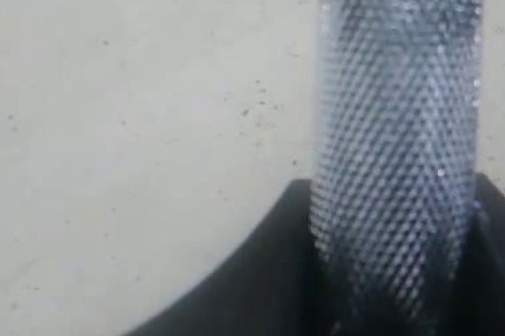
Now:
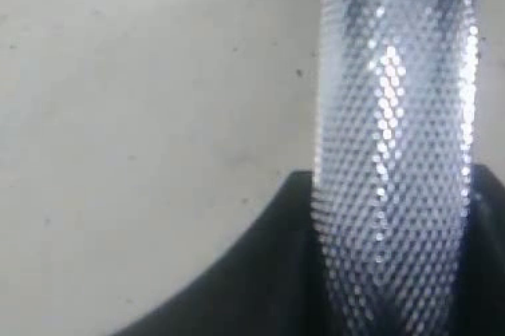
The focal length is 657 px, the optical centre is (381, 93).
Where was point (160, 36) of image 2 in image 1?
[164, 278]
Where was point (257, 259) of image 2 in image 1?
on the gripper
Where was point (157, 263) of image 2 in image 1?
out of view
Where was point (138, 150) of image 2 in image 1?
out of view
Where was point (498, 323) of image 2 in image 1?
on the gripper
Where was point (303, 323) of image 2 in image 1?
on the gripper
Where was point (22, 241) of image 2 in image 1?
out of view
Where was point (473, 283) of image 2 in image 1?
on the gripper
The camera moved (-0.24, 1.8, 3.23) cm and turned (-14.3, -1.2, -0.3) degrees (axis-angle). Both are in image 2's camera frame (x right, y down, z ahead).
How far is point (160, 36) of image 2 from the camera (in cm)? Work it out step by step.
Same point in image 1: (164, 278)
Lens distortion: small
Without the rotation = (164, 278) rotated by (14.3, 1.2, 0.3) degrees = (186, 108)
Shift in y = 108 - 36 = 72 px
Pixels from centre = 108 - 93 = 15 px
Depth = (focal length * move down - pixels from centre * move ahead) / shift = (657 * 1.8 - 15 * 3.23) / 72 = (1182.6 - 48.45) / 72 = 1134.15 / 72 = 15.8 cm
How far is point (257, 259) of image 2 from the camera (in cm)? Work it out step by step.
Same point in image 1: it moves with the camera, so can't triangulate
Estimated depth ≈ 8.7 cm
